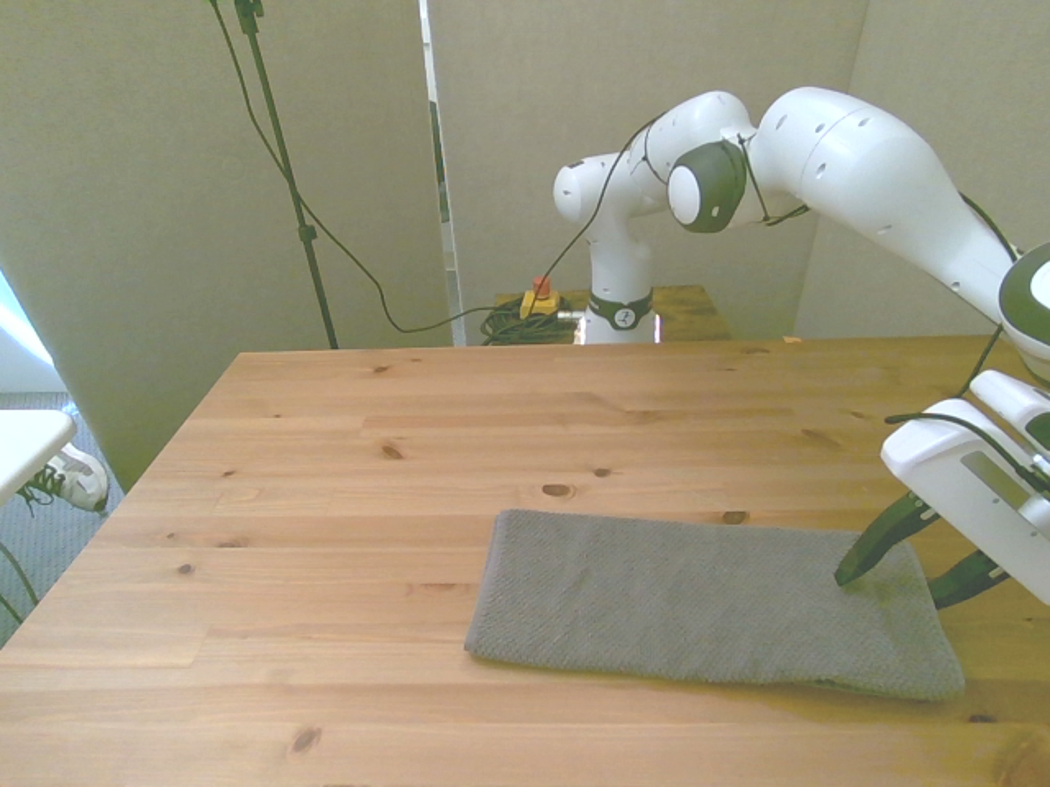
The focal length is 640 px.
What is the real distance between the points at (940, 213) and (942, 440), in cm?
28.1
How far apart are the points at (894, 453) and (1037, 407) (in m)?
0.092
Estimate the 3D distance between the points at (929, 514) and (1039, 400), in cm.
11.3
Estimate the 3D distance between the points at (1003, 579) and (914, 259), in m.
0.319
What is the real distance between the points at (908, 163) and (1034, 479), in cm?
30.9
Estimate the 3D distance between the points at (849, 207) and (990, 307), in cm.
16.3
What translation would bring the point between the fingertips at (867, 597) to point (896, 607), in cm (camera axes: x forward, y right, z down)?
0.9, 3.1, 1.1
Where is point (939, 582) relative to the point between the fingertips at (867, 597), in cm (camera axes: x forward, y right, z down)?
-0.9, 5.6, -1.5
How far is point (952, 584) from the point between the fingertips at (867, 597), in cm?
6.5
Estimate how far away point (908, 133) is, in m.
0.602
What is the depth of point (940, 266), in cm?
64.1
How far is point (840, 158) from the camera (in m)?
0.628
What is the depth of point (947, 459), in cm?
47.1
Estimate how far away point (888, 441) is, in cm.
49.8
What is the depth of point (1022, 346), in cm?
50.7
